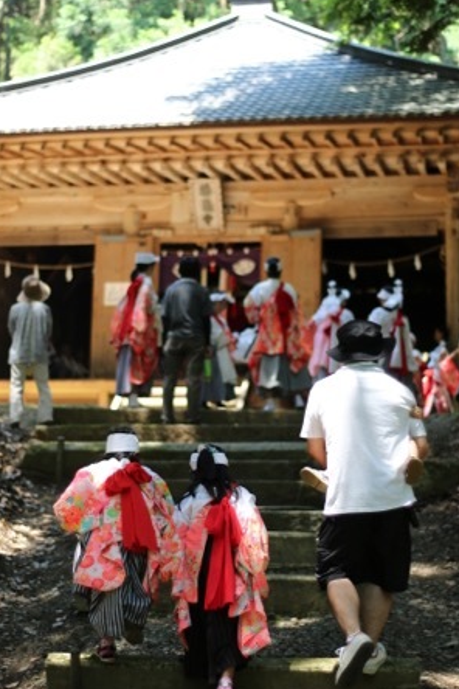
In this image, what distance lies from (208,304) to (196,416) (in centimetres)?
107

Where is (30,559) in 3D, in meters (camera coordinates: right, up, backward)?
(-1.43, -1.54, -8.09)

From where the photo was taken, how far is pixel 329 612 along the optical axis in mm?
6530

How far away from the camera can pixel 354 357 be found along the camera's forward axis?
17.2 ft

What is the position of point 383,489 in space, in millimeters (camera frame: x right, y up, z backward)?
(675, -634, -4954)

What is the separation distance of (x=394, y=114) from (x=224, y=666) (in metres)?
9.31

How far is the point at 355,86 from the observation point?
52.3 feet

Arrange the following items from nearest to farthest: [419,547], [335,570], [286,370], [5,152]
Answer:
[335,570] → [419,547] → [286,370] → [5,152]

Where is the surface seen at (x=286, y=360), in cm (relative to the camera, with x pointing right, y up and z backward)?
(58, -17, -1167)

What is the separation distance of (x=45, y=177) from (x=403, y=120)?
16.1 feet

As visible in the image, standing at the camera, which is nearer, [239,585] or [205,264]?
[239,585]

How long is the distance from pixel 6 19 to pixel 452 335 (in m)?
29.6

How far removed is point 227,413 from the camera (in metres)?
11.0

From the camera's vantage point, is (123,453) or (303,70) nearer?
(123,453)

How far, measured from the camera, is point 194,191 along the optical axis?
49.6ft

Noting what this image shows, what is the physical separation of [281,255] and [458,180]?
98.8 inches

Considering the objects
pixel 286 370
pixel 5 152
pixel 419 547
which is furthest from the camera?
pixel 5 152

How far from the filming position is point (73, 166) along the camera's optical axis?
1449 centimetres

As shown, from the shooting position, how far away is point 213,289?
16.1 meters

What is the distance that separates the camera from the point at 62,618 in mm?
6677

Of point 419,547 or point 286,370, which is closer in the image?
point 419,547

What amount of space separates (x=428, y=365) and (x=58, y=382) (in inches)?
204

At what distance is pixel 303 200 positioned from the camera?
50.1ft
